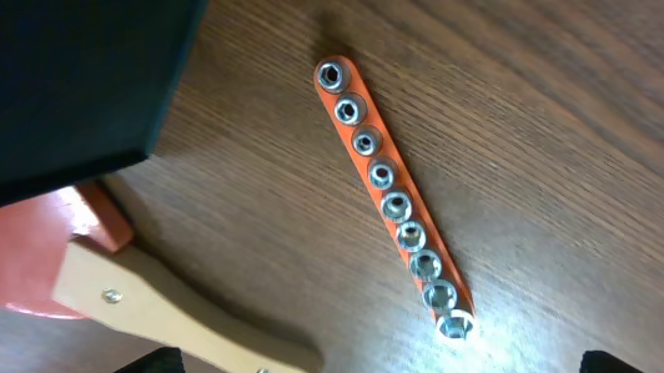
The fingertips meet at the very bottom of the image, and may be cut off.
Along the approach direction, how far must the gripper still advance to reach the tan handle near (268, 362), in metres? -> Close to 0.068 m.
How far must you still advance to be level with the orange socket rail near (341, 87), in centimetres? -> Approx. 7.2 cm.
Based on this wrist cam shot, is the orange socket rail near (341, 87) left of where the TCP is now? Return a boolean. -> true
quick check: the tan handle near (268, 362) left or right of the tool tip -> Left for the tan handle near (268, 362).
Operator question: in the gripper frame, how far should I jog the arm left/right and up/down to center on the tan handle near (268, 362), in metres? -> Shift 0.051 m left and 0.062 m down.
